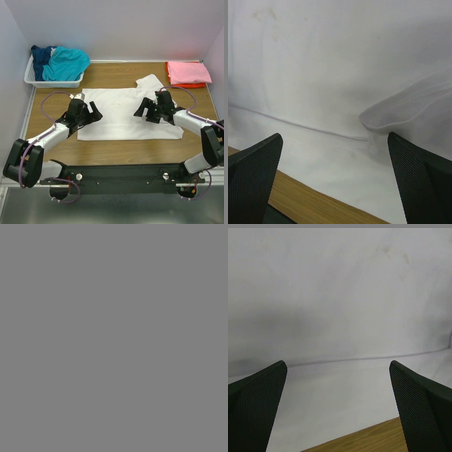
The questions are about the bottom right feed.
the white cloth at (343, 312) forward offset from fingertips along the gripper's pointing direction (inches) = 3.2
